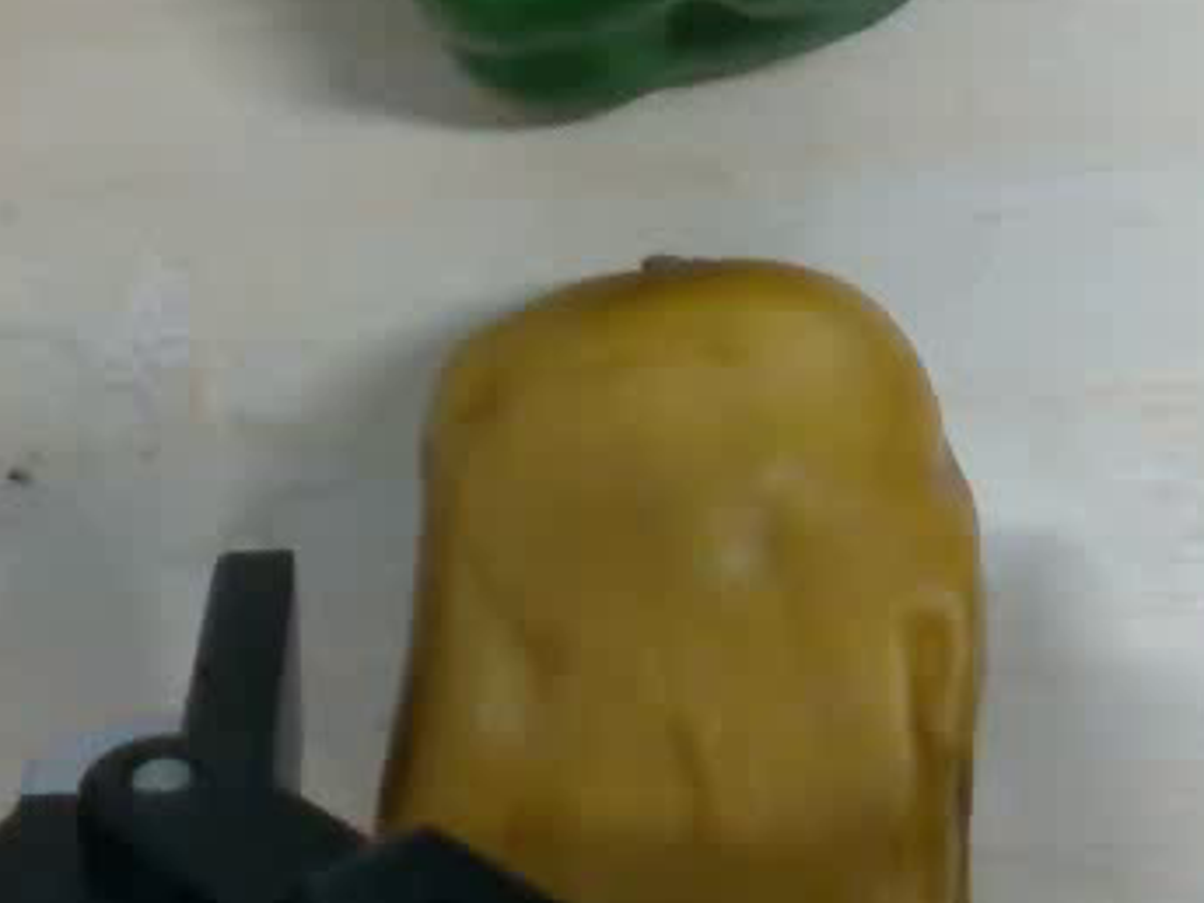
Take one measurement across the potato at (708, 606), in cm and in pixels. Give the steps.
Real size ≈ 4.7 cm
Edges: (417, 588), (983, 624)
Size in the image = √((983 - 417)² + (624 - 588)²) = 567 px
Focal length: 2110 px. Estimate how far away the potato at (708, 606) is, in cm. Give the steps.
Depth = focal length · real size / size in the image = 2110 · 4.7 / 567 = 17.5 cm
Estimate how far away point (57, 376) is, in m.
0.218
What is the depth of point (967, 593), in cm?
17.6
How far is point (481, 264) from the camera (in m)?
0.218
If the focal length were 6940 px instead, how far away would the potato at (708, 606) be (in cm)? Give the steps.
Depth = focal length · real size / size in the image = 6940 · 4.7 / 567 = 57.5 cm
